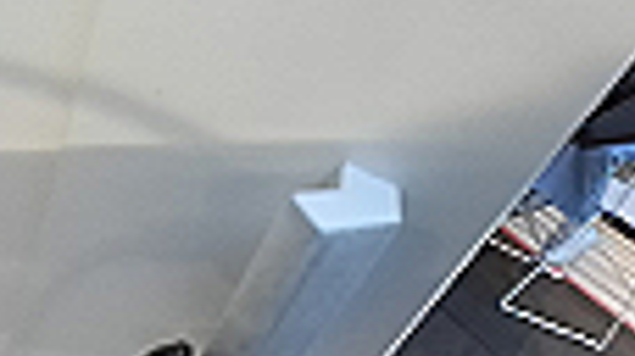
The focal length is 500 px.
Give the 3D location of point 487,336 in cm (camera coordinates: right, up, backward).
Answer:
(65.1, -61.4, -202.3)

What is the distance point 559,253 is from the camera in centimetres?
216.0

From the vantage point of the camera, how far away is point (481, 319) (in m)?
2.098

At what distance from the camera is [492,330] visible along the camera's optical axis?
207.4cm

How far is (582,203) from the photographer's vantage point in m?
2.059

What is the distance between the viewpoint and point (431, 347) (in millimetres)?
1825

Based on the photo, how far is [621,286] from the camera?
113.18 inches

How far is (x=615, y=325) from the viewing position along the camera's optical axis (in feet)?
8.248

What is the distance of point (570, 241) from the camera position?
2143 mm

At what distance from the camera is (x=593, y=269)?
2.888 metres
